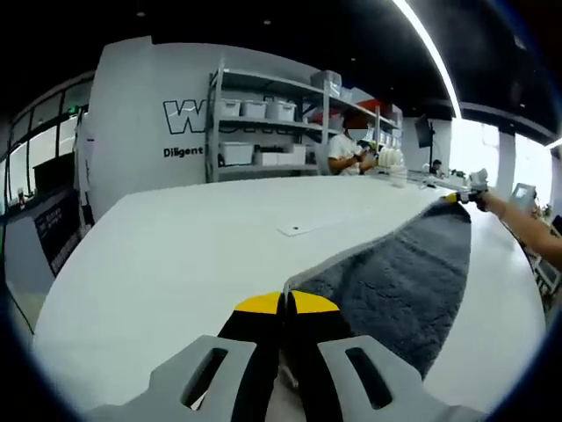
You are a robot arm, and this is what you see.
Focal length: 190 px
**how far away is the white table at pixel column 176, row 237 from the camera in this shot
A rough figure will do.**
30 centimeters.

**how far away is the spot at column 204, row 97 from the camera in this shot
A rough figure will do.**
197 centimeters.

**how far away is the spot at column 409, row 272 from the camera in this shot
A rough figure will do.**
21 centimeters.

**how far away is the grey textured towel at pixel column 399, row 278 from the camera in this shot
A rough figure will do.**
20 centimeters.

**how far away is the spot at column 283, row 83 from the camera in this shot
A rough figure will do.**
198 centimeters.

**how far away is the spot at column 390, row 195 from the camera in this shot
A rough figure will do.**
75 centimeters.

